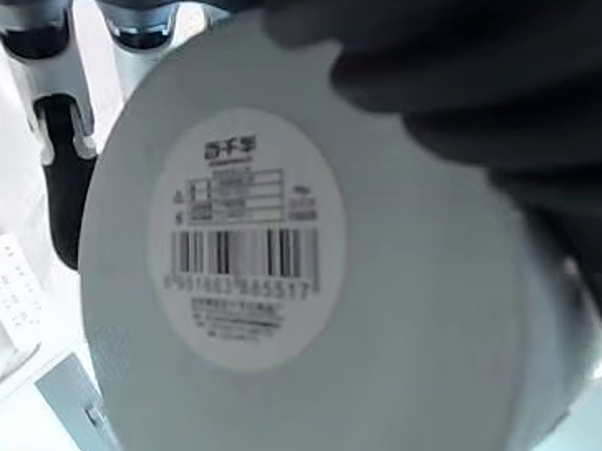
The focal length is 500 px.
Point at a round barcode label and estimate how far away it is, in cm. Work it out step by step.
Position in the image: (246, 216)
Endpoints: (239, 368), (254, 110)
Span in the image = √((254 − 239)² + (368 − 110)²) = 258 px
Physical span ≈ 4.7 cm
Depth = focal length × physical span ÷ span in the image = 500 × 4.7 ÷ 258 = 9.1 cm
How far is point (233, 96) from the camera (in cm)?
9.4
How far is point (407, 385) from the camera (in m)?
0.076
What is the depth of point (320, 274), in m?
0.083
